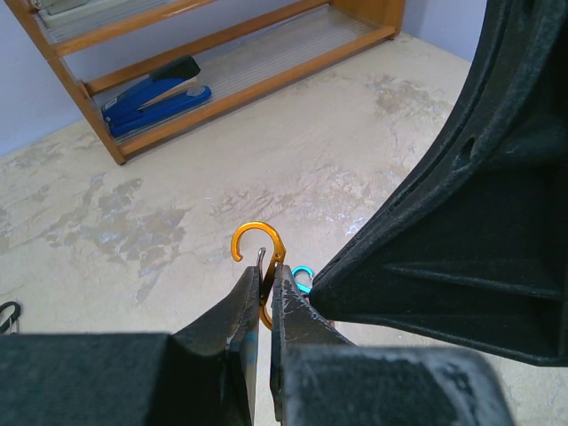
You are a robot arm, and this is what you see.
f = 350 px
Input: Camera-to-point at (90,194) range?
Output: 43.2 cm
Input: Based on this photo, what's the distance between the point at (45,396) and the point at (47,193)?
Output: 50.5 cm
Input: What's farther from the viewpoint: the point at (45,396) or the point at (322,184)?
Output: The point at (322,184)
